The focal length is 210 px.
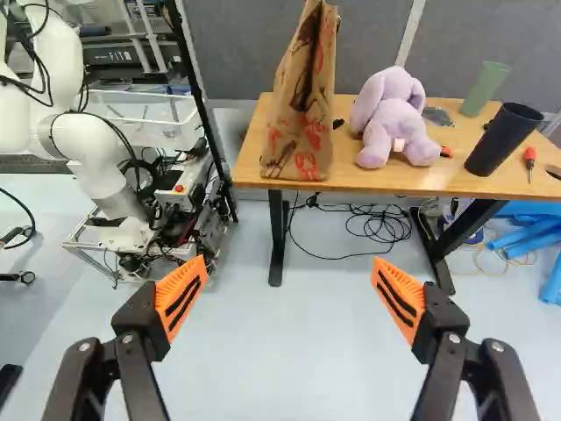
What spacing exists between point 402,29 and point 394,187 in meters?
0.69

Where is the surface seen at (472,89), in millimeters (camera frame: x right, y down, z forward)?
(674, -477, 739)

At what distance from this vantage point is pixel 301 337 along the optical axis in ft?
3.02

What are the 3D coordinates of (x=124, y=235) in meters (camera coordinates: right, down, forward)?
(-0.546, 0.050, 0.697)

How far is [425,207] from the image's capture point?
4.254 ft

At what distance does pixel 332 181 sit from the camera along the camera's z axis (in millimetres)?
548

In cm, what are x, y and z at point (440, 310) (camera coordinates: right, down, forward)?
(8.7, 5.1, 11.8)

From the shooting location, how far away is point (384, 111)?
0.56 m

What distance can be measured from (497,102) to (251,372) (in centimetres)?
155.0

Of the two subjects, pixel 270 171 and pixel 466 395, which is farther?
pixel 466 395

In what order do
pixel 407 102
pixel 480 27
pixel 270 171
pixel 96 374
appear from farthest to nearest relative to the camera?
pixel 480 27
pixel 407 102
pixel 270 171
pixel 96 374

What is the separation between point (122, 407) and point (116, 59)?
3439mm

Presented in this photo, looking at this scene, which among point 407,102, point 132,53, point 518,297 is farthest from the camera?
point 132,53

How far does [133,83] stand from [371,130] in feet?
10.94

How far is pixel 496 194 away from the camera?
52.6cm

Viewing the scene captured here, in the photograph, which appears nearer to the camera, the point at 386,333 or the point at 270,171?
the point at 270,171

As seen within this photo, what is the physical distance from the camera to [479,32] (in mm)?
744

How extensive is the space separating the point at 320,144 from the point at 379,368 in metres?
0.91

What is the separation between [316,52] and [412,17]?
726 mm

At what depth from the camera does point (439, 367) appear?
92 millimetres

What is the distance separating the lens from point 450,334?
4.28 inches

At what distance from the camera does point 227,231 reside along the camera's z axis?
4.188 feet

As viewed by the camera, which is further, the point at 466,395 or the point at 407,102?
the point at 466,395
